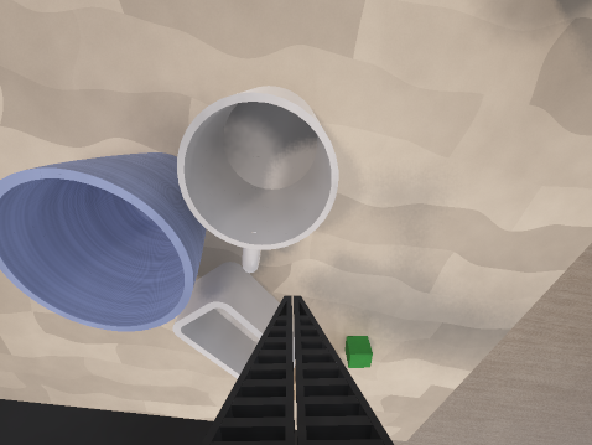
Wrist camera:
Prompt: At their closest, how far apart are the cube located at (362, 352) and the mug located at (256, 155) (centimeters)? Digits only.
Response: 15.9

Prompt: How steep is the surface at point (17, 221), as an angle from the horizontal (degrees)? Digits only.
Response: 83

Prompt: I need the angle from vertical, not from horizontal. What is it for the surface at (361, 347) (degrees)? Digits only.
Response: 1

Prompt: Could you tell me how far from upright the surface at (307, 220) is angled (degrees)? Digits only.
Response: 1

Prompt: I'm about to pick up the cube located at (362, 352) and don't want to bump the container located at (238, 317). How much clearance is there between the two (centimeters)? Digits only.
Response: 6.1

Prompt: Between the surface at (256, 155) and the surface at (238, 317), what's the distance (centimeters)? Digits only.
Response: 12.3

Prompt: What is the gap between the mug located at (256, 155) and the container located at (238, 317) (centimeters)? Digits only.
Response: 4.0

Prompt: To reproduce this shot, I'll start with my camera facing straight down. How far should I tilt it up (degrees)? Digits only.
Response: 28

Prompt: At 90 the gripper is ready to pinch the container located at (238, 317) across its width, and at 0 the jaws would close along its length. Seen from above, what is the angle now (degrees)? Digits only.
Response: 55

